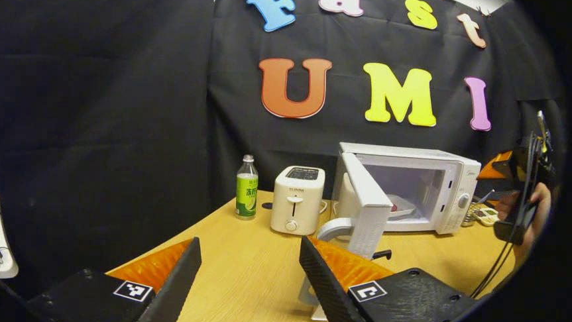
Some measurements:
Need to know if the spot at pixel [328, 277] is further from the camera than the spot at pixel [156, 185]. Answer yes or no.
no
Which one is farther, camera-wise: the spot at pixel [283, 167] or the spot at pixel [111, 213]?
the spot at pixel [283, 167]
Depth reading at the spot at pixel [213, 107]?
0.844 metres
Based on this photo, what's the distance between the spot at pixel [283, 167] and the spot at pixel [213, 107]?
0.423 metres
Say the depth of the spot at pixel [193, 248].
0.128 metres
In the actual world, the spot at pixel [328, 277] is how far from the spot at pixel [308, 268]?
0.038 metres
